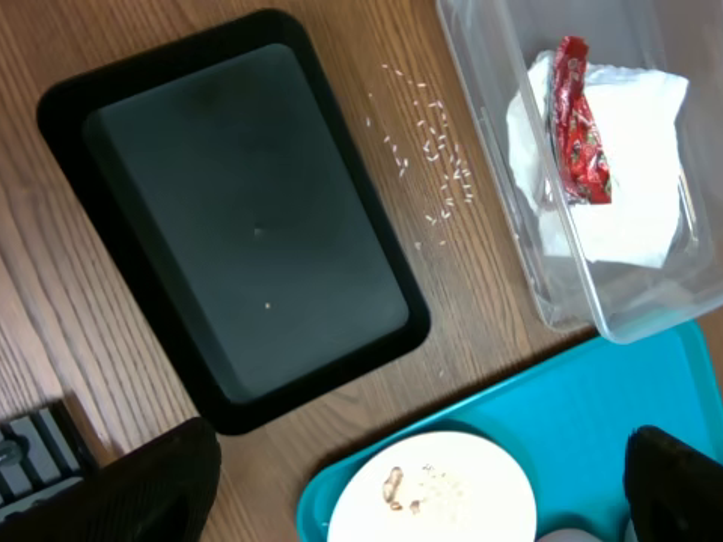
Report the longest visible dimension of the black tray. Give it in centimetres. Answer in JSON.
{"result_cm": 28.9}
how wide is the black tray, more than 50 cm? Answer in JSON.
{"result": false}
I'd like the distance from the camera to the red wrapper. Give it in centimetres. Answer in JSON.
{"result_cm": 40.1}
